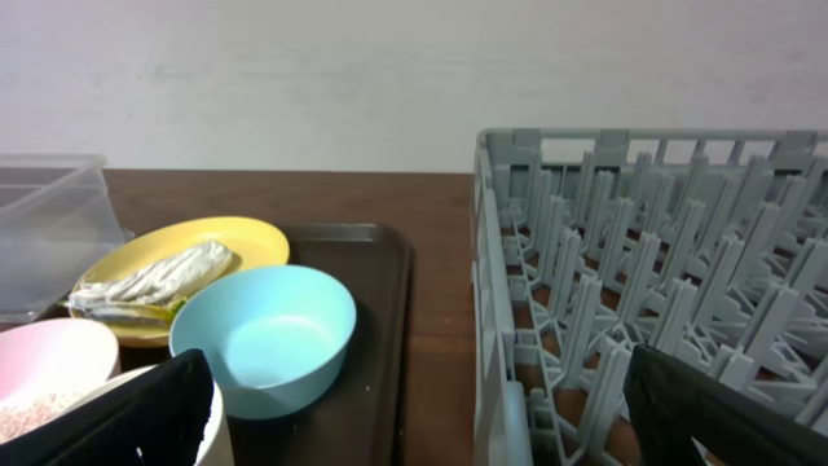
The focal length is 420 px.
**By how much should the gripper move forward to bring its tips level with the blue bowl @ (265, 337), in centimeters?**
Approx. 18.2 cm.

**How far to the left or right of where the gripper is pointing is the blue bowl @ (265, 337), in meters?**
I'd say 0.110 m to the left.

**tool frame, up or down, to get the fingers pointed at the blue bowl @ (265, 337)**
Move the gripper down.

